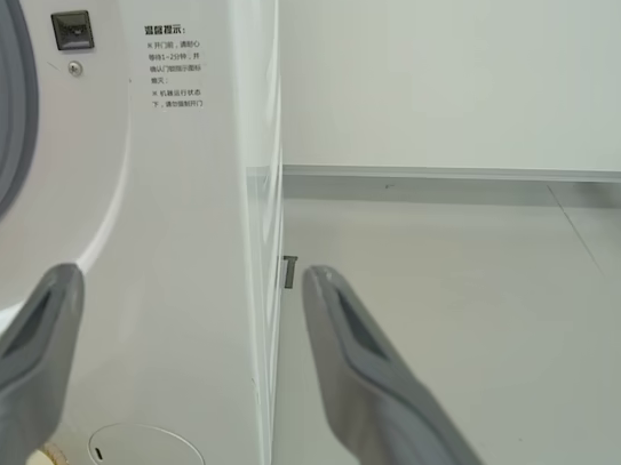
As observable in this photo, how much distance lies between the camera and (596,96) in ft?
2.907

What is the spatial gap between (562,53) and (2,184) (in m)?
0.761

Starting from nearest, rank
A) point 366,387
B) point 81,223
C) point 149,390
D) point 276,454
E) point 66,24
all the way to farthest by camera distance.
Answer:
point 366,387 → point 66,24 → point 81,223 → point 149,390 → point 276,454

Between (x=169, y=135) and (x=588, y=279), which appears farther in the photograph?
(x=588, y=279)

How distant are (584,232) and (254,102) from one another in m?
0.758

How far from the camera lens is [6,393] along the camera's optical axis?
69 mm

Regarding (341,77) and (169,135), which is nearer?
(169,135)

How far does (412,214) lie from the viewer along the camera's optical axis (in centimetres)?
97.9

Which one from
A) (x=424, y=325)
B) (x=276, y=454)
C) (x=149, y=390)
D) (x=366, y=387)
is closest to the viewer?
(x=366, y=387)

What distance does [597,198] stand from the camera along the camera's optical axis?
3.395 ft

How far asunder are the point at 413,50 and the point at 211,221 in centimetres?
59.7

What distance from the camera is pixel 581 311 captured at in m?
0.806

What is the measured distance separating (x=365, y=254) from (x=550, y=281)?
0.788 feet

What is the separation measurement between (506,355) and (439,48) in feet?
1.361

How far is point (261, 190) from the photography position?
407mm

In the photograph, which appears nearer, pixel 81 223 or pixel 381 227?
pixel 81 223

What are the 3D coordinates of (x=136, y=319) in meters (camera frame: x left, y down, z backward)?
(0.119, 0.061, -0.378)

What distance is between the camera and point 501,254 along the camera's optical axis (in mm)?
903

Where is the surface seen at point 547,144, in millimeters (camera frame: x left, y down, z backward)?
(-337, -130, -933)

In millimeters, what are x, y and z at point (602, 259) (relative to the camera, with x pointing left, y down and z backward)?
(-394, 38, -899)

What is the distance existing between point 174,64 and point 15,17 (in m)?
0.094

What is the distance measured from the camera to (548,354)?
29.16 inches

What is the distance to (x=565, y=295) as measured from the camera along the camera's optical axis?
0.831 meters
